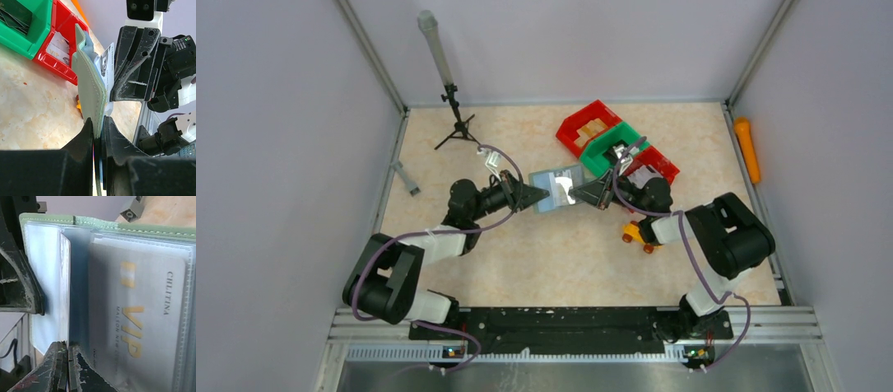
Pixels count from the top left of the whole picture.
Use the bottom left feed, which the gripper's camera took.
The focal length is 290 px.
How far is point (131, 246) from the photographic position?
12.4 cm

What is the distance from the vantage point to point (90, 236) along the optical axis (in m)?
0.144

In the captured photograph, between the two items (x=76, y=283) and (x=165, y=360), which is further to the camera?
(x=76, y=283)

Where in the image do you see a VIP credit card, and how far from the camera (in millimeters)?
(140, 319), 129 millimeters

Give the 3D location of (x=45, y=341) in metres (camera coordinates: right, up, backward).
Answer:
(-0.037, -0.034, -0.201)

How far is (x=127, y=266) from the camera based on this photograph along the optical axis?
0.127 metres

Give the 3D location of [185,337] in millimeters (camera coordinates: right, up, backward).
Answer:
(33, -17, -114)

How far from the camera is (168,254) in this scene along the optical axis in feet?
0.363

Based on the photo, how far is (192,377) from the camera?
118mm

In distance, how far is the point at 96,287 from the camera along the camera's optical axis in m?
0.146

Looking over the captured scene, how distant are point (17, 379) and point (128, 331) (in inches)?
18.32

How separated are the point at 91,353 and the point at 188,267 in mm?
76

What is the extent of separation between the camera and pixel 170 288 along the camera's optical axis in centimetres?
11.3

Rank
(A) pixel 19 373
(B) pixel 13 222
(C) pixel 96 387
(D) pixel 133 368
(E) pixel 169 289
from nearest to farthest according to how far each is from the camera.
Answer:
(C) pixel 96 387
(E) pixel 169 289
(D) pixel 133 368
(B) pixel 13 222
(A) pixel 19 373

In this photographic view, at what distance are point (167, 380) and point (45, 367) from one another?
54mm

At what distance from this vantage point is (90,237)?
0.143 metres

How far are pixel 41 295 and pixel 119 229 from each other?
75 millimetres

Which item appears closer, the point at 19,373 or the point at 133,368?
the point at 133,368
